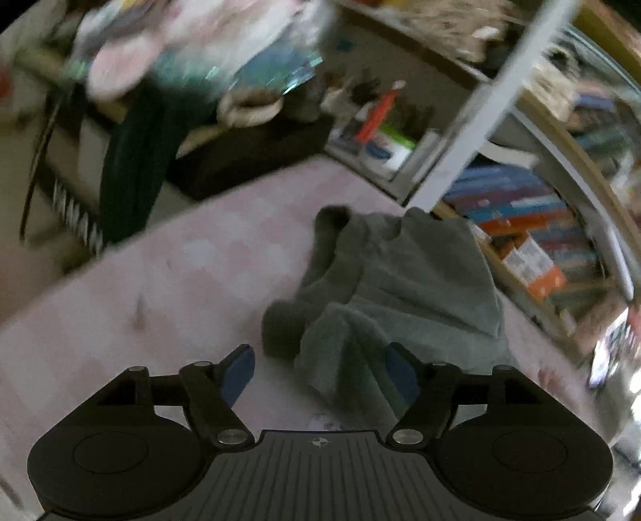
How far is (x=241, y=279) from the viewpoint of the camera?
22.2 centimetres

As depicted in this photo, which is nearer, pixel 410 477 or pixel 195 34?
pixel 410 477

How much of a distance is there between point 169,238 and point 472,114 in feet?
1.593

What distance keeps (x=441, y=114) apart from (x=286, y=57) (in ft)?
1.654

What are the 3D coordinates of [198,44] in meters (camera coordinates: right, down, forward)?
(-0.139, -0.263, 0.240)

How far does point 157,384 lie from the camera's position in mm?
80

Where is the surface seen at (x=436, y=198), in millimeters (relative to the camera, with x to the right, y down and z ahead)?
(205, -140, 494)

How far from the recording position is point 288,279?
0.810ft

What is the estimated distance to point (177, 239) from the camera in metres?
0.213

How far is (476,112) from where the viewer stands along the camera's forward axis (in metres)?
0.396

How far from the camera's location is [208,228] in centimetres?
24.0

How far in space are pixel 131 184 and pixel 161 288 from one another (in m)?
0.178

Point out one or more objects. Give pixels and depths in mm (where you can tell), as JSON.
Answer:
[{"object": "black keyboard case", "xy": [248, 159], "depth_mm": 329}, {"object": "pink bed sheet", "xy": [160, 287], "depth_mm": 178}, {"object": "grey-green garment", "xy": [404, 280]}]

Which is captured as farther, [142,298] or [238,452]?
[142,298]

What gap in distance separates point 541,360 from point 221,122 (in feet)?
2.115

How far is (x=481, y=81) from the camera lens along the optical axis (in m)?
0.408

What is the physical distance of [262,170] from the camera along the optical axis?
0.366 meters

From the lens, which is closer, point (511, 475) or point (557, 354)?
point (511, 475)
